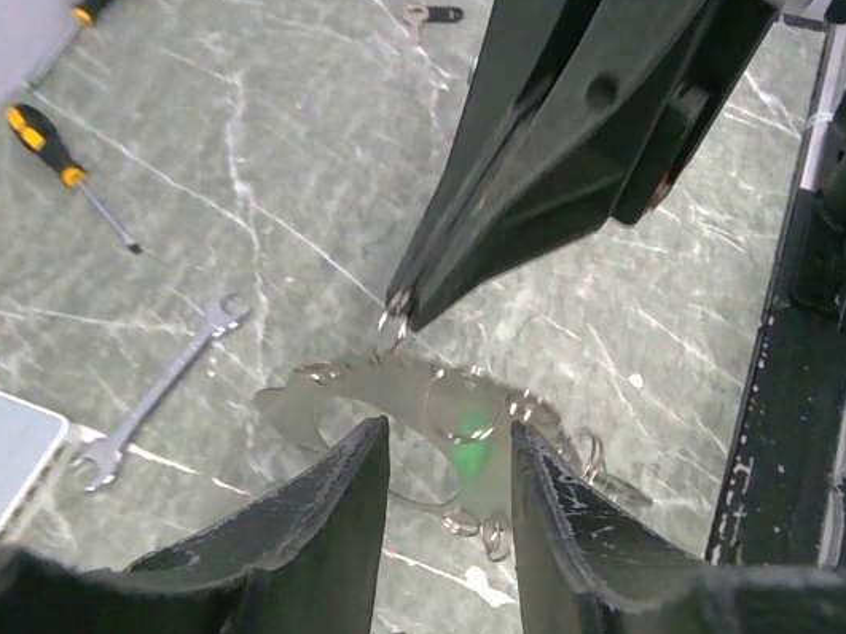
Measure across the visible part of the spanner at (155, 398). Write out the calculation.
True size ≈ 15.3 cm
Endpoints: (94, 468), (239, 303)
Size in the image = sqrt((239 - 94)^2 + (468 - 303)^2) = 220 px
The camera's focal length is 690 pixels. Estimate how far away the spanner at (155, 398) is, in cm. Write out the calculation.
Distance from the camera = focal length * true size / size in the image = 690 * 15.3 / 220 = 48.0 cm
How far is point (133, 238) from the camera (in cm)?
55.8
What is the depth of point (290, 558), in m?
0.075
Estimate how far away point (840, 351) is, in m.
0.489
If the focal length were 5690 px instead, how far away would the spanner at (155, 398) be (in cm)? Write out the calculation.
Distance from the camera = focal length * true size / size in the image = 5690 * 15.3 / 220 = 395.7 cm
